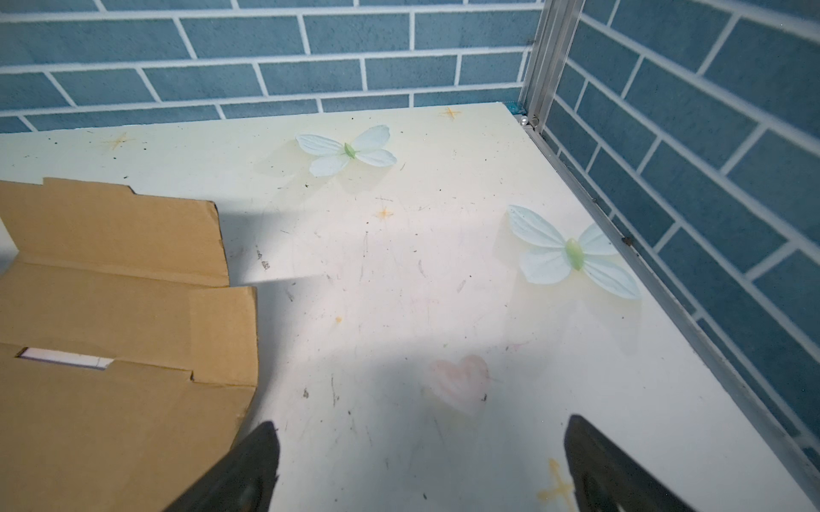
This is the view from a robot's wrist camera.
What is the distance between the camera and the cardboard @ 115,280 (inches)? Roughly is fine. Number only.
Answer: 8
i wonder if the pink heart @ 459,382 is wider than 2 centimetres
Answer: yes
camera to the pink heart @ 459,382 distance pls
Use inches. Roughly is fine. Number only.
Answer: 7
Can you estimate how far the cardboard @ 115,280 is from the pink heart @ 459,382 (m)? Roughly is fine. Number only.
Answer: 0.25
